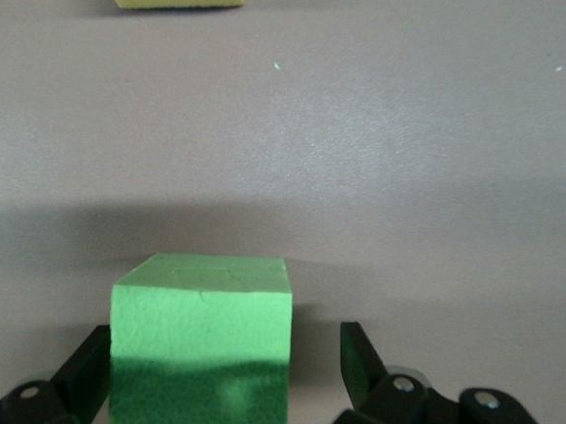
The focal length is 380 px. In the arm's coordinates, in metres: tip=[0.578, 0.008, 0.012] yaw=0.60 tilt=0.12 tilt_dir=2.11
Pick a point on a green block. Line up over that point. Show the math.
Green block: at (201, 331)
Where the gripper would land: (230, 328)
Error right in the image ~ -0.008 m
Error up in the image ~ 0.014 m
Image right, in the arm's axes = (cos(yaw), sin(yaw)) = (cos(0.60), sin(0.60)) = (0.825, 0.565)
Image up, in the arm's axes = (-sin(yaw), cos(yaw)) = (-0.565, 0.825)
Move = error right * image right + error up * image up = -0.008 * (0.825, 0.565) + 0.014 * (-0.565, 0.825) = (-0.015, 0.007) m
Target = tip + move = (0.578, 0.008) + (-0.015, 0.007) = (0.563, 0.015) m
Distance to move = sqrt((-0.015)**2 + 0.007**2) = 0.017 m
Lined up before moving (within 0.02 m)? 0.017 < 0.02, so yes
